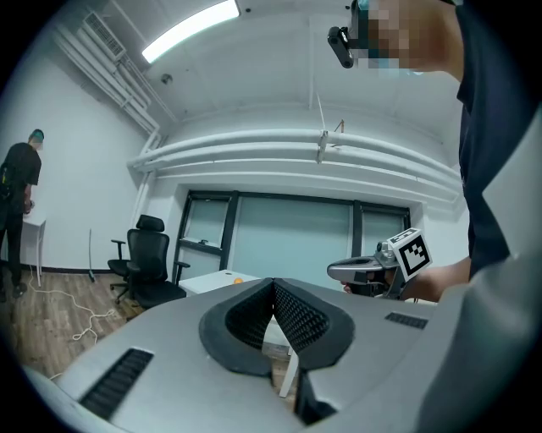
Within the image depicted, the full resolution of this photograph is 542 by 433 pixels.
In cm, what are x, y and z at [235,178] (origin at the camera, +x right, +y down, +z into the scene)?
(-49.0, -48.8, 162.3)

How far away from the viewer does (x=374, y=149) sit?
912 mm

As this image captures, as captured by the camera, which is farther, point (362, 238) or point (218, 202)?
point (218, 202)

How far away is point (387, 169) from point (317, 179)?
830 millimetres

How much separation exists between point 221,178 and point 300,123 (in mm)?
1381

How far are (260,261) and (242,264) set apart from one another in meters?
0.263

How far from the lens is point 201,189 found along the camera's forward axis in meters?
2.009

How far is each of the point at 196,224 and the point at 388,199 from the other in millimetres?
2871

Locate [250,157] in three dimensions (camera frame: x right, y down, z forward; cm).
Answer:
(-25.4, -64.4, 135.9)

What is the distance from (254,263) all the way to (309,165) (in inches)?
56.93

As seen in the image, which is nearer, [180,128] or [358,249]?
[358,249]

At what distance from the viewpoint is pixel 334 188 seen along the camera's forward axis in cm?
138.6

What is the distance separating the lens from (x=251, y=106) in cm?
177.2

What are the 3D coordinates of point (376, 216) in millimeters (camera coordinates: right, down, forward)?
(1478, 32, 1536)

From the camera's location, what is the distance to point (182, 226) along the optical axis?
1.918 meters

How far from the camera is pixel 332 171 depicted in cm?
140.2

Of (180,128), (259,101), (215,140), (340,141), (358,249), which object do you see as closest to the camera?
(340,141)

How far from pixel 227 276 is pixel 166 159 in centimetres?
187.2

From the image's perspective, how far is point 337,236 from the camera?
158.8 centimetres

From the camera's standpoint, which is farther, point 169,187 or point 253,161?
point 169,187

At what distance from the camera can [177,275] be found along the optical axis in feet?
4.005

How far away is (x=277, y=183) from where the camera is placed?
150.5 centimetres

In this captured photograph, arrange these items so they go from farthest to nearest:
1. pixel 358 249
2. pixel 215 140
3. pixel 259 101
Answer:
pixel 259 101 → pixel 358 249 → pixel 215 140
